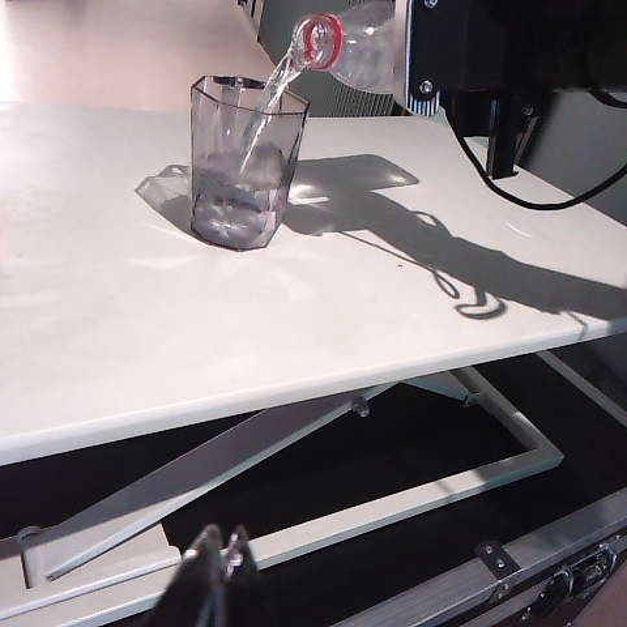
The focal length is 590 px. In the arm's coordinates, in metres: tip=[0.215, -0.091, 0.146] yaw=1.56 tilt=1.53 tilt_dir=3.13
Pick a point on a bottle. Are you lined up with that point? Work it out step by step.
Bottle: at (350, 45)
Spot straight below the gripper: below the picture
Gap right in the picture ≈ 0.045 m
Gap up in the picture ≈ 0.367 m
Picture right, in the arm's axes = (cos(yaw), sin(yaw)) = (cos(1.56), sin(1.56)) = (0.011, 1.000)
Picture up, in the arm's axes = (-sin(yaw), cos(yaw)) = (-1.000, 0.011)
Move = gap right · picture right + gap up · picture up = 0.045 · (0.011, 1.000) + 0.367 · (-1.000, 0.011) = (-0.367, 0.049) m
Target = tip + move = (0.215, -0.091) + (-0.367, 0.049) = (-0.152, -0.042) m
Length of the move = √((-0.367)² + 0.049²) = 0.370 m
Lined up (within 0.02 m)? 0.370 ≥ 0.02, so no
